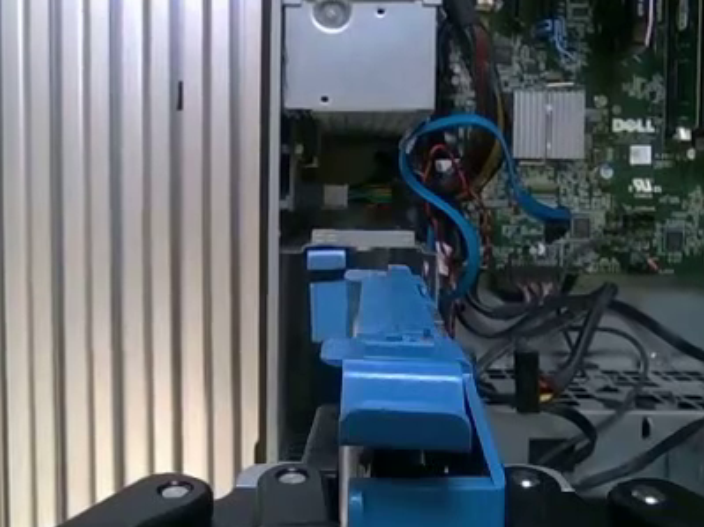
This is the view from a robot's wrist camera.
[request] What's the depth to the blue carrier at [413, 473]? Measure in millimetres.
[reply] 117 mm
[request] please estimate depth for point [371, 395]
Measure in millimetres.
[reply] 114 mm
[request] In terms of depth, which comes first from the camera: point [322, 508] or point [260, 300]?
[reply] Point [322, 508]
